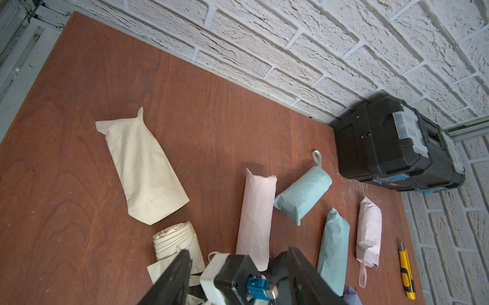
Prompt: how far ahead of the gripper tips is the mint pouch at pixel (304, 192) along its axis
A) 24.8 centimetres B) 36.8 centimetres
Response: A

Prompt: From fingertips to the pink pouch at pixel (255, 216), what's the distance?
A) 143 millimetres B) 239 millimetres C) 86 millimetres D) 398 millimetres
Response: B

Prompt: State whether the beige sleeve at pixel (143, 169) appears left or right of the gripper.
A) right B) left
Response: B

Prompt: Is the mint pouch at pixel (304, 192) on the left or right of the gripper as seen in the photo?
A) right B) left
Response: A

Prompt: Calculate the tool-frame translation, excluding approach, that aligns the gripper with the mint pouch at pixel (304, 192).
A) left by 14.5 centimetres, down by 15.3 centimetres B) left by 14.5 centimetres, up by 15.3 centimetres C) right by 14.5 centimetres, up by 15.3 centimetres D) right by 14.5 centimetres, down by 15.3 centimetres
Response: D

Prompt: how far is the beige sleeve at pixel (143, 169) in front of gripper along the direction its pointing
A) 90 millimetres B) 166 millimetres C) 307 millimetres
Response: B

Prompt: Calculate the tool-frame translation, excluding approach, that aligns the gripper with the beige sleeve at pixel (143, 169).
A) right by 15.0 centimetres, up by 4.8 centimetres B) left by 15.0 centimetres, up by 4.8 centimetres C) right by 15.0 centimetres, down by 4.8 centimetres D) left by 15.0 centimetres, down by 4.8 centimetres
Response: D

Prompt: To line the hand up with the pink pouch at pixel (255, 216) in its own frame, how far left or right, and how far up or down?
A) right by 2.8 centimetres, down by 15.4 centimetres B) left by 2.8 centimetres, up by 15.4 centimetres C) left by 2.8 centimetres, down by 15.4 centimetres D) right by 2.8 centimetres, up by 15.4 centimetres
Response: A

